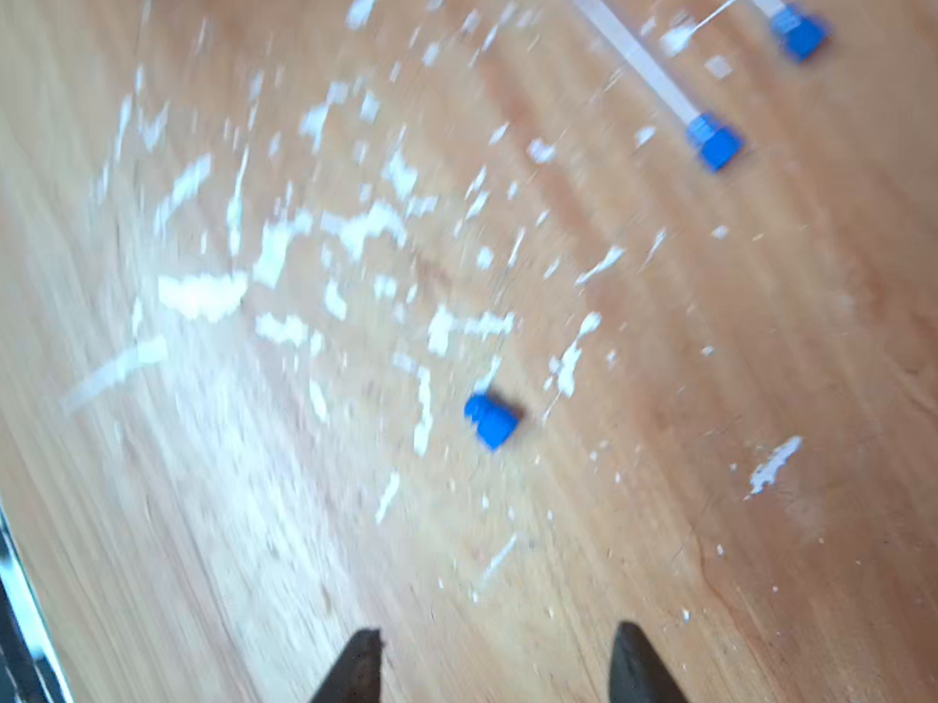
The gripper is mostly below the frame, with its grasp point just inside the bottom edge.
From fingertips to the small blue stopper at (493, 417), what's the distance? Answer: 150 mm.
